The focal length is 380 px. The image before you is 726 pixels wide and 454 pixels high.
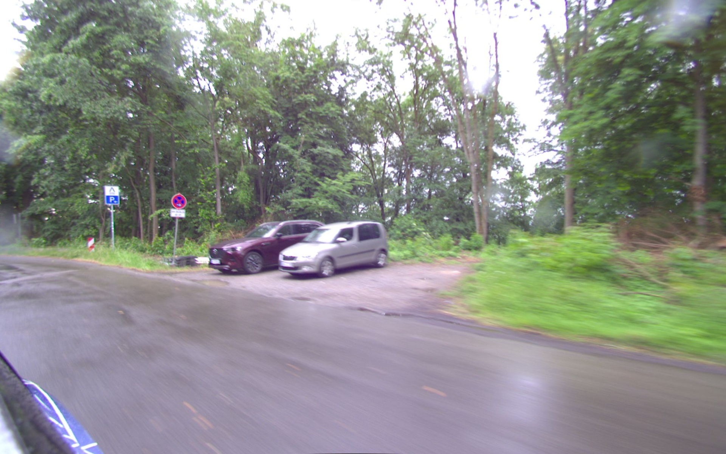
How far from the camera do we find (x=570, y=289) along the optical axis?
21.3 ft

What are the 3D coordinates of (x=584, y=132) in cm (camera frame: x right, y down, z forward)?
(938, -375, 1562)

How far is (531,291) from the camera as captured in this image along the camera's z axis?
23.1ft

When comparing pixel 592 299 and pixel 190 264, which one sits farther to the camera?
pixel 190 264

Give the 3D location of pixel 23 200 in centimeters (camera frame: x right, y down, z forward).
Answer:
(-3355, -245, 3793)

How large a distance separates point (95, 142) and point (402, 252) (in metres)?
18.5

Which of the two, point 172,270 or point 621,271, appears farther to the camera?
point 172,270

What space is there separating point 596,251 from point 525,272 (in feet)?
5.02

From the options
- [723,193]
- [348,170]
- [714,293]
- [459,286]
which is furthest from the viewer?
[348,170]

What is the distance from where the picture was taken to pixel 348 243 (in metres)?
11.8

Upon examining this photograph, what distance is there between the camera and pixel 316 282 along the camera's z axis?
34.3ft

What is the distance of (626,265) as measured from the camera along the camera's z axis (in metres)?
8.83

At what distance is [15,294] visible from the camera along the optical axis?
9592mm

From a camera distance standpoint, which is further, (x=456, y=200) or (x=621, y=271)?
(x=456, y=200)

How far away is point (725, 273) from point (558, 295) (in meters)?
2.98

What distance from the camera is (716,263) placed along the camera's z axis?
7.90 metres

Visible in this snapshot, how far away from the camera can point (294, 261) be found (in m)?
10.8

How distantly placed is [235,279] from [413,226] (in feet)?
45.8

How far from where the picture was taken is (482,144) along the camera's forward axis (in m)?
27.5

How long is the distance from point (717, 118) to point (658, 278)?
34.2ft

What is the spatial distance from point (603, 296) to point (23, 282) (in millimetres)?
15931

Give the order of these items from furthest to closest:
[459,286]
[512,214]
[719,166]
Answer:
[512,214] > [719,166] > [459,286]

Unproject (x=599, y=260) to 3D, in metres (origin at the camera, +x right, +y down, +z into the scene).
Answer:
(4.79, 0.67, 7.47)
